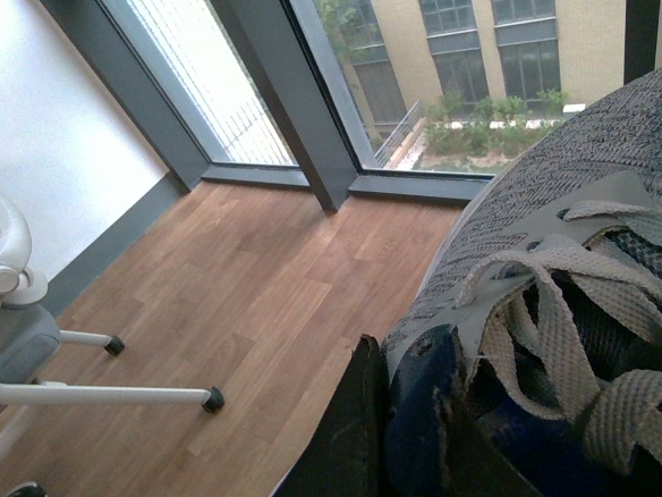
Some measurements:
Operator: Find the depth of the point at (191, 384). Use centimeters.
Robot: ~113.8 cm
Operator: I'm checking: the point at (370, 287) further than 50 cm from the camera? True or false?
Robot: True
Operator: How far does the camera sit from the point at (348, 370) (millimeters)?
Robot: ~84 mm
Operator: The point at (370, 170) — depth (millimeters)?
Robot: ~1466 mm
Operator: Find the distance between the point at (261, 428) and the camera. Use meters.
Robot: ~0.963 m
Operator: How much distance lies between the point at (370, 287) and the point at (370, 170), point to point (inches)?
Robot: ~18.9 in
